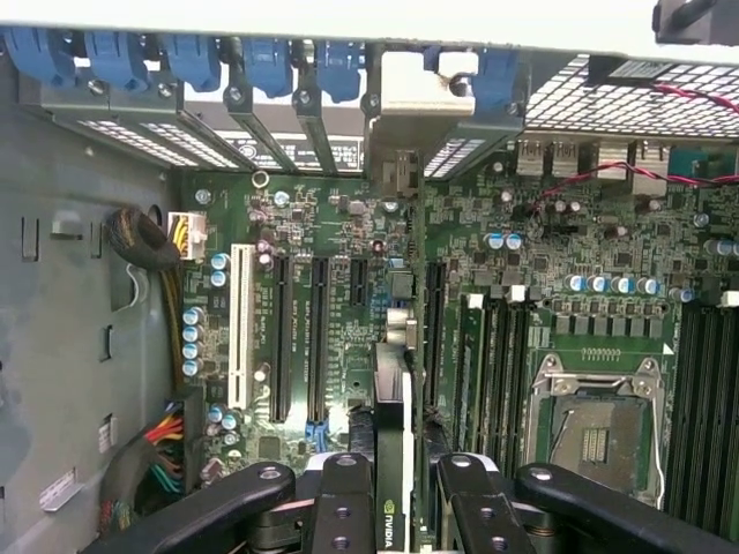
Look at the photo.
Input: I want to know how far point x=102, y=199 is from the camera. Use m. Leave out the unit.
Output: 0.180
Input: Between point x=538, y=79 and point x=644, y=413, how much farther out is the latter? Use m. Leave out the unit.
Output: 0.106
Input: How far is point x=345, y=104 from point x=102, y=199? Use m. Leave out the unit.
Output: 0.112
Input: Need the closer of point x=330, y=20 and point x=345, y=104 to the camera.
Output: point x=330, y=20
Input: Find the distance between point x=644, y=413 and point x=538, y=79. Use m. Leave out the unit.
Output: 0.202
Input: Need the closer of point x=678, y=172 and point x=311, y=23 to the camera.
Output: point x=311, y=23
